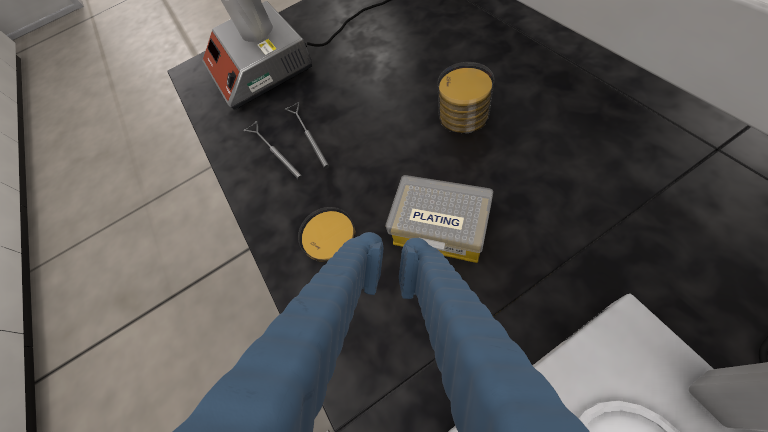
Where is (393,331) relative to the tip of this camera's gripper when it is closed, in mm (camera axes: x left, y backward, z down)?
(-6, -159, 113)

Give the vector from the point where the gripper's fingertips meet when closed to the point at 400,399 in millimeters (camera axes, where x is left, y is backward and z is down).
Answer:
(-14, -119, 183)

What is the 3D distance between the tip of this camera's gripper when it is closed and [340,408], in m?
0.242

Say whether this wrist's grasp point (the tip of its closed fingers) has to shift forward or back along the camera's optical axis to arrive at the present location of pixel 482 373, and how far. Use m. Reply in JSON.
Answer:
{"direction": "back", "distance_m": 0.195}

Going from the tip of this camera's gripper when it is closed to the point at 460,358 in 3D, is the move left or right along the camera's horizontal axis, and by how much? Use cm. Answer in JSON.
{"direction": "right", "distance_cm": 2.1}

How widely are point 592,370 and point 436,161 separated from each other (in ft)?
1.191

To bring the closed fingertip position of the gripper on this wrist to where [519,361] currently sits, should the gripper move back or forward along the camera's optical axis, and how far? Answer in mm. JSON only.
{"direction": "back", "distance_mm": 186}

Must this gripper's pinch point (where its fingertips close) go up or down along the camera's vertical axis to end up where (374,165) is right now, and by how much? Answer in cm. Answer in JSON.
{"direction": "up", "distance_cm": 13.0}

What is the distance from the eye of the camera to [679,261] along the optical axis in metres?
0.442

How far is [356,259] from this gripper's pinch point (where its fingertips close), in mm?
72

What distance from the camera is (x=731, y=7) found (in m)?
0.369

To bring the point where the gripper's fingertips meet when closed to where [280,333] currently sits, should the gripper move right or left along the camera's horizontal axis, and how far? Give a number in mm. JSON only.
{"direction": "left", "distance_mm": 41}

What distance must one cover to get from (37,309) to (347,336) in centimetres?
195.6

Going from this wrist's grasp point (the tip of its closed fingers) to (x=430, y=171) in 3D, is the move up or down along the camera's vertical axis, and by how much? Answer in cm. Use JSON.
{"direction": "up", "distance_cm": 11.7}

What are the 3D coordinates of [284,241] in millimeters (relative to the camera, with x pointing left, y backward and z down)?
(162, -555, 41)

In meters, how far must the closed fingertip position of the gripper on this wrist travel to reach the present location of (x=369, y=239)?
0.031

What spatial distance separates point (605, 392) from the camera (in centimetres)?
33.9

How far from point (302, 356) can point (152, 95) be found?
2.762 m

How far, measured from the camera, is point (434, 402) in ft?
1.351

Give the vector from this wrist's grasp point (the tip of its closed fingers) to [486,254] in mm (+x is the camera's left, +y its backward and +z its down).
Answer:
(-140, -189, 13)
